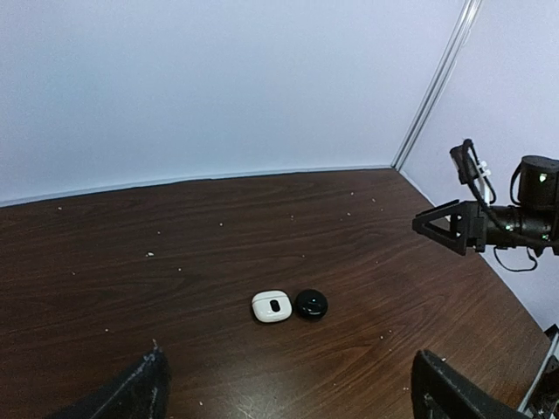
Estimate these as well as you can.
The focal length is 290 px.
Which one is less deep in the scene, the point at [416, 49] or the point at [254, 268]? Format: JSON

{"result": "point at [254, 268]"}

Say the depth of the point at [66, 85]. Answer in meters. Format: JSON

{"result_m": 0.353}

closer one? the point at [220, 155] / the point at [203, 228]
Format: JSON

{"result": "point at [203, 228]"}

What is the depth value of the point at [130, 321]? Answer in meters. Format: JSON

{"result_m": 0.334}

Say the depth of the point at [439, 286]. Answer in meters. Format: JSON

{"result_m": 0.534}

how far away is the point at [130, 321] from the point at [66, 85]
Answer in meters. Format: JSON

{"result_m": 0.384}

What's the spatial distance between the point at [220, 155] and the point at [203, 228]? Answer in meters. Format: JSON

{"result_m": 0.185}

